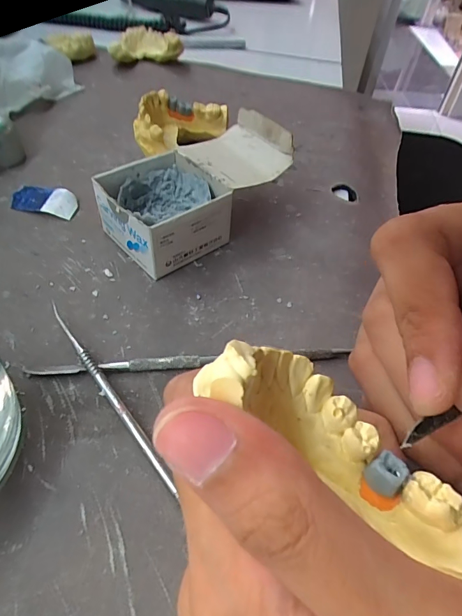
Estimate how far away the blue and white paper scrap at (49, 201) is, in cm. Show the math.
Endpoints: (12, 194), (78, 208)
Real span ≈ 4.1 cm
Span in pixels = √((78 − 12)² + (208 − 194)²) = 67 px
Focal length ≈ 390 px
Depth = focal length × real span / span in pixels = 390 × 4.1 / 67 = 23.9 cm
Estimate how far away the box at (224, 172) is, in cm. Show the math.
Endpoints: (105, 234), (293, 148)
Real span ≈ 11.9 cm
Span in pixels = √((293 − 105)² + (234 − 148)²) = 207 px
Depth = focal length × real span / span in pixels = 390 × 11.9 / 207 = 22.4 cm
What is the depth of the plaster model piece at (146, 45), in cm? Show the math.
Endpoints: (108, 48), (184, 47)
Real span ≈ 7.8 cm
Span in pixels = √((184 − 108)² + (48 − 47)²) = 76 px
Depth = focal length × real span / span in pixels = 390 × 7.8 / 76 = 40.0 cm
